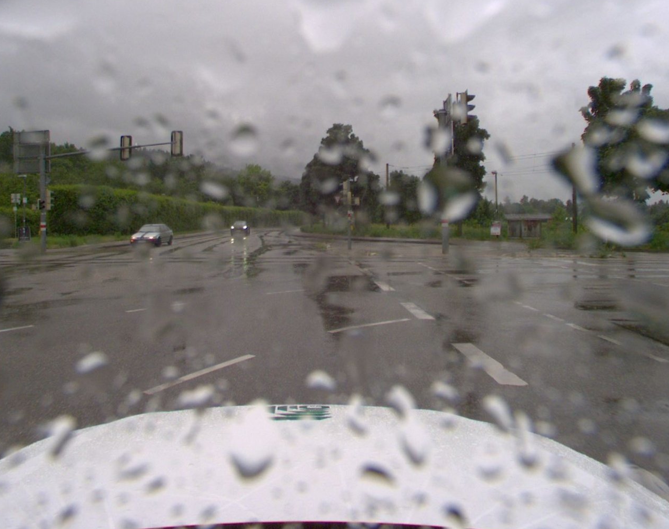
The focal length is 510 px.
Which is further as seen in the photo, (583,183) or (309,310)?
(583,183)

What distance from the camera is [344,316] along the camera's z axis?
8.08 metres

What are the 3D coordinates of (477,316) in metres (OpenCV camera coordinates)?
(2.06, 0.73, 8.06)

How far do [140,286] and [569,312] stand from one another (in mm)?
8633

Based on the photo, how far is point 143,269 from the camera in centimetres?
1543

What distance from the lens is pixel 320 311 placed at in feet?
27.3

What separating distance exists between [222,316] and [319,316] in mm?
1484

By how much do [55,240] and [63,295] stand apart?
24.8 meters

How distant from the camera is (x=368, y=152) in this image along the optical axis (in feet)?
144

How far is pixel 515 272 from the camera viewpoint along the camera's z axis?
14.5 m

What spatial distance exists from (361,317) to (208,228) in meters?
65.6

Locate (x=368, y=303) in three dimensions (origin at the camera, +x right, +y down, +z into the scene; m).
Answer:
(0.53, 0.66, 9.20)

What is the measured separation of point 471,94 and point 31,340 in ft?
55.1

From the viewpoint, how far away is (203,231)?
66163 millimetres

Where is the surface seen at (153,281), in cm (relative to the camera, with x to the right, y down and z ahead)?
(-458, 41, 1242)

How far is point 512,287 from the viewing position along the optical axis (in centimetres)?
1138

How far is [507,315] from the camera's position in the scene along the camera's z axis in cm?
823

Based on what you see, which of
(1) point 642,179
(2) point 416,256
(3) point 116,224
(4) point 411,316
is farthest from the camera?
(3) point 116,224

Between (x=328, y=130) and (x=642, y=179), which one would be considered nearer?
(x=642, y=179)

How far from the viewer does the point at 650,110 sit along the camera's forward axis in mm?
29430

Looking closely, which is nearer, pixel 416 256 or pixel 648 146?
pixel 416 256

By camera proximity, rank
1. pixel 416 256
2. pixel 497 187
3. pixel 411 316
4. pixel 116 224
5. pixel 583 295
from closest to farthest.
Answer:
pixel 411 316 < pixel 583 295 < pixel 416 256 < pixel 497 187 < pixel 116 224

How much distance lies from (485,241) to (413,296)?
2435 cm
